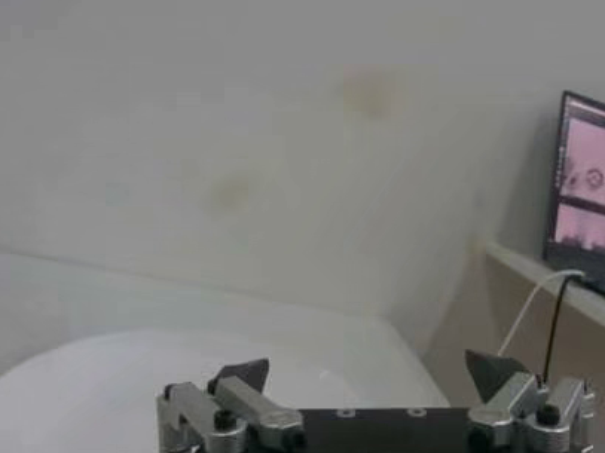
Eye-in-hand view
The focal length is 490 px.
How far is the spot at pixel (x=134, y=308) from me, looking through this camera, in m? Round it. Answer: 0.59
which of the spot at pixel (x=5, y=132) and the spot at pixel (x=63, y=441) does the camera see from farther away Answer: spot at pixel (x=5, y=132)
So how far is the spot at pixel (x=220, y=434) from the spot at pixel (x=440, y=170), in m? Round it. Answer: 0.65
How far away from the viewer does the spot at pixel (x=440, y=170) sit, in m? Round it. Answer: 0.73
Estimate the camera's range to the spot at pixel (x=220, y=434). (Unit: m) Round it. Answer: 0.14
